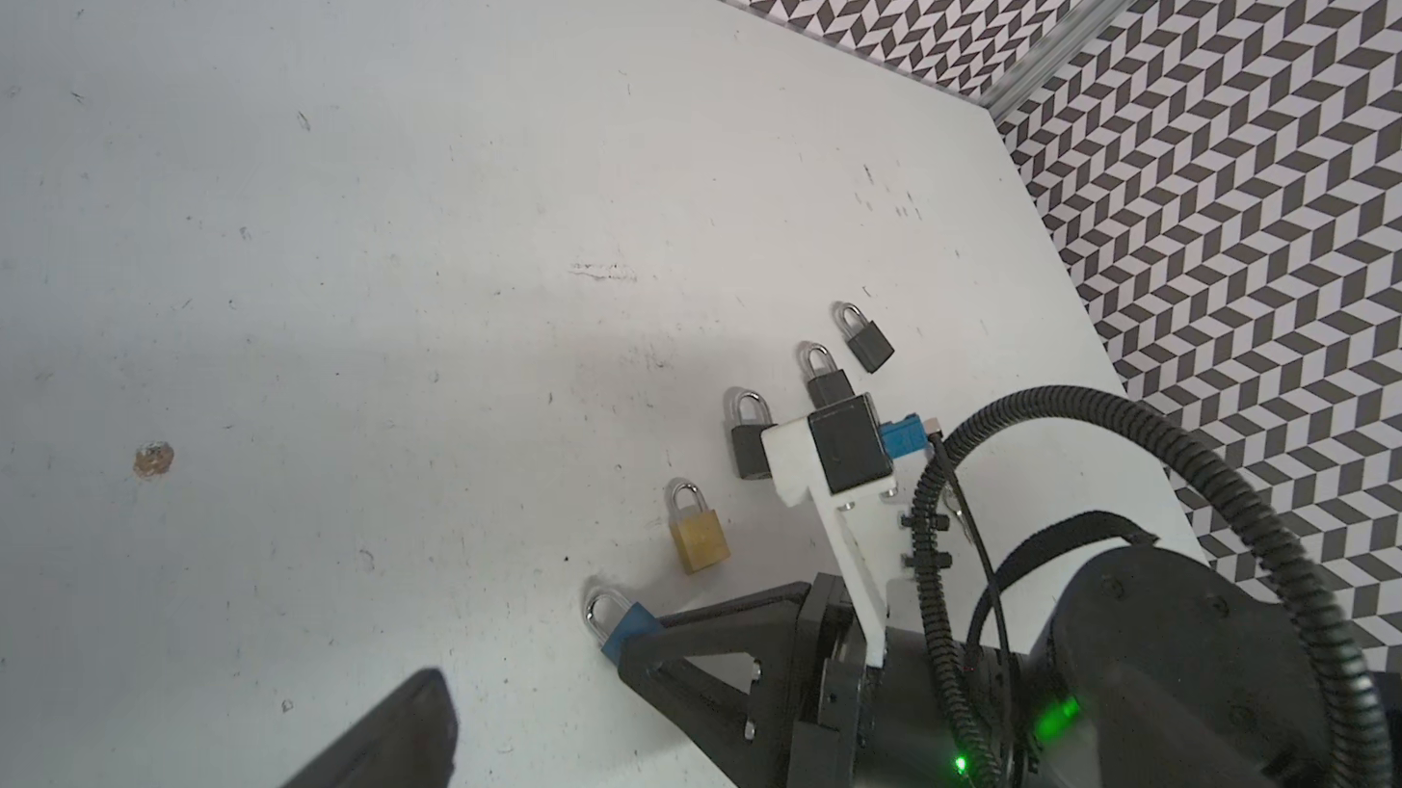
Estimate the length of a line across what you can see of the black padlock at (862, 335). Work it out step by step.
Physical size ≈ 5.4 cm
Opposite edges: (839, 303), (883, 364)
Size in the image = √((883 − 839)² + (364 − 303)²) = 75 px
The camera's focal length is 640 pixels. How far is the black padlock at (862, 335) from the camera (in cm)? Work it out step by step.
Depth = focal length × physical size / size in the image = 640 × 5.4 / 75 = 46.1 cm
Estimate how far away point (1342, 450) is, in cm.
62.6
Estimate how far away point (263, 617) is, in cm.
22.5
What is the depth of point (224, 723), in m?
0.208
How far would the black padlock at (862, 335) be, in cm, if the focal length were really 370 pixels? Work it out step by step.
Depth = focal length × physical size / size in the image = 370 × 5.4 / 75 = 26.6 cm
